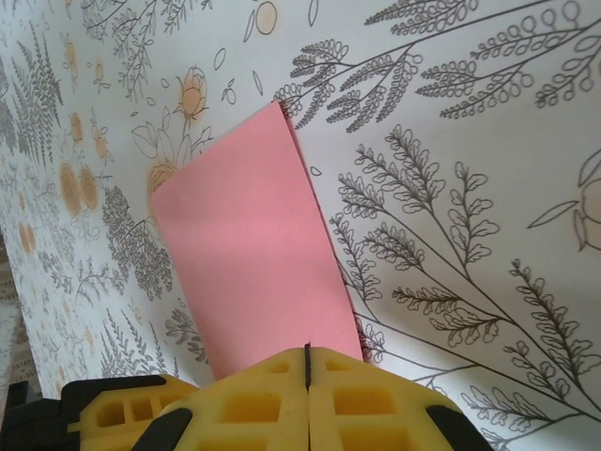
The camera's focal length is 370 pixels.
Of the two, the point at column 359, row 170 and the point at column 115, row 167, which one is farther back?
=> Out of the point at column 359, row 170 and the point at column 115, row 167, the one further from the camera is the point at column 115, row 167.
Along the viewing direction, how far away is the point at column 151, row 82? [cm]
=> The camera is separated from the point at column 151, row 82 by 16.2 centimetres.
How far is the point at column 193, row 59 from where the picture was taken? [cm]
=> The point at column 193, row 59 sits 13.8 centimetres from the camera.
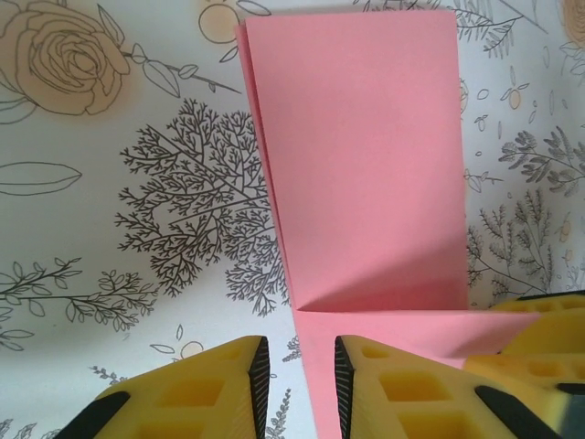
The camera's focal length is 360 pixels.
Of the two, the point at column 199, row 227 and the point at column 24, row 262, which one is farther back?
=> Out of the point at column 199, row 227 and the point at column 24, row 262, the one further from the camera is the point at column 199, row 227.
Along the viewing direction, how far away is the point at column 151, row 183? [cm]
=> The camera is separated from the point at column 151, row 183 by 10.3 centimetres.
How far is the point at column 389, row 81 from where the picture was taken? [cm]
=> The point at column 389, row 81 sits 13.5 centimetres from the camera.
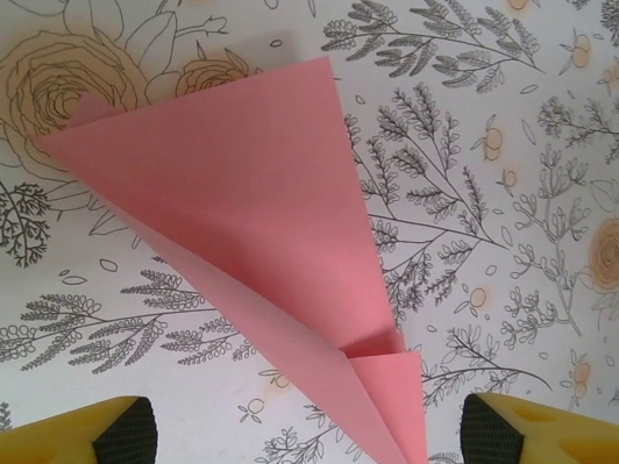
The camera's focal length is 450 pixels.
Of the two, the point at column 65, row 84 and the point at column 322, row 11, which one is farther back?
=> Out of the point at column 65, row 84 and the point at column 322, row 11, the one further from the camera is the point at column 322, row 11.
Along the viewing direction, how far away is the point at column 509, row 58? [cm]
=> The camera is separated from the point at column 509, row 58 by 19.7 centimetres.
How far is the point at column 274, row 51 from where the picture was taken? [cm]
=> The point at column 274, row 51 sits 15.1 centimetres from the camera.
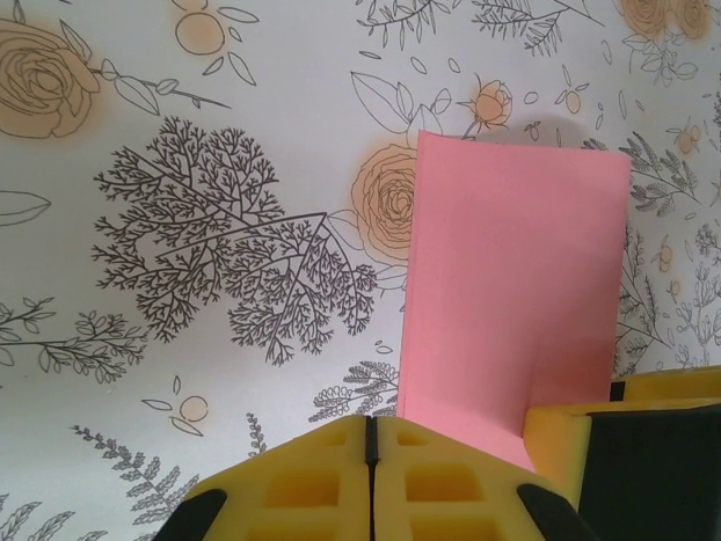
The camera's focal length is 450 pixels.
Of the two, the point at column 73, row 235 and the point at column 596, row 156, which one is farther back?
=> Out of the point at column 73, row 235 and the point at column 596, row 156, the one further from the camera is the point at column 596, row 156.
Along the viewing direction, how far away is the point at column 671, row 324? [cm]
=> The camera is separated from the point at column 671, row 324 by 23.5 centimetres.
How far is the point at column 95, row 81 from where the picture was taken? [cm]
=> The point at column 95, row 81 sits 11.1 centimetres from the camera.
